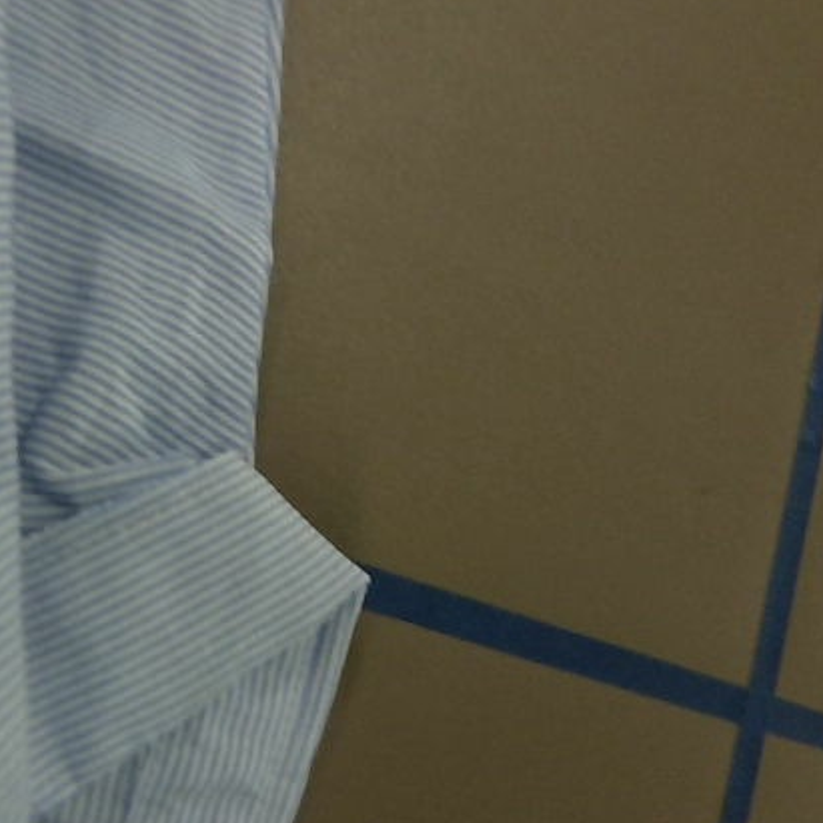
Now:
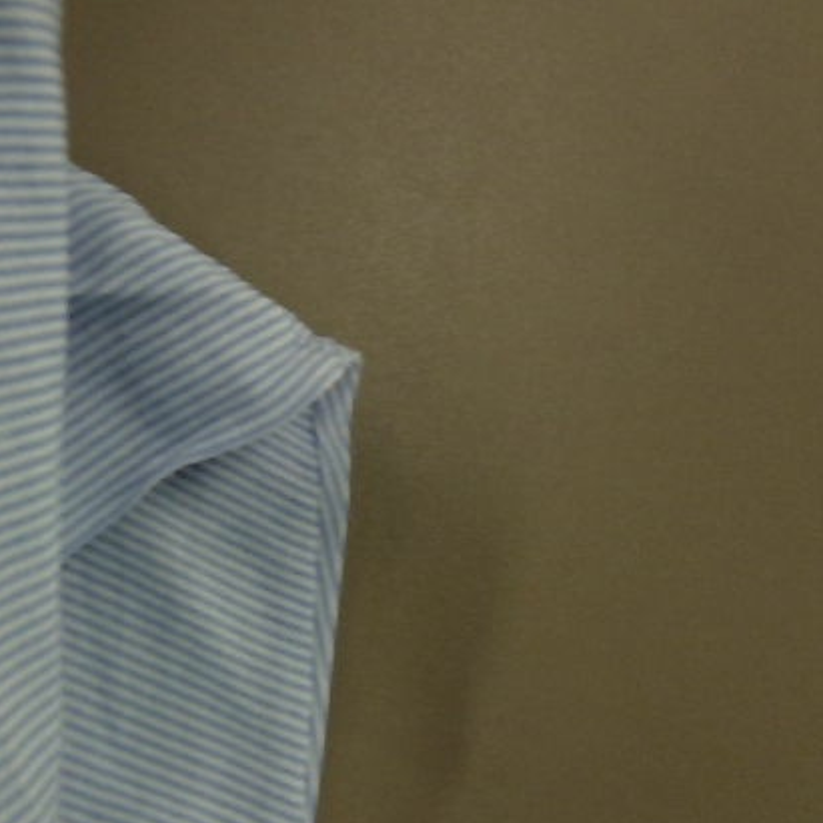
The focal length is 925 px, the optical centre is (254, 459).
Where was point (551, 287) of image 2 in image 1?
out of view
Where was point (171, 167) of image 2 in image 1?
out of view
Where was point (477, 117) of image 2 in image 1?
out of view
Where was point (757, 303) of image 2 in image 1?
out of view
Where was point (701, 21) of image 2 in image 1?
out of view
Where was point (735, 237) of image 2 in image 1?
out of view
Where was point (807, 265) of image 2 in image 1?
out of view
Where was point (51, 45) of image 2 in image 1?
out of view
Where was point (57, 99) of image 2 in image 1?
out of view
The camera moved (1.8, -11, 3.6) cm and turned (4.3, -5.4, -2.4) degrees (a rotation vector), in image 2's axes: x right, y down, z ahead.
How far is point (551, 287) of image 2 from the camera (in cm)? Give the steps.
In image 1: out of view, so can't triangulate
Depth ≈ 20.6 cm
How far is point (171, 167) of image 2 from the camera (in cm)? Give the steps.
In image 1: out of view, so can't triangulate
Depth ≈ 18.6 cm
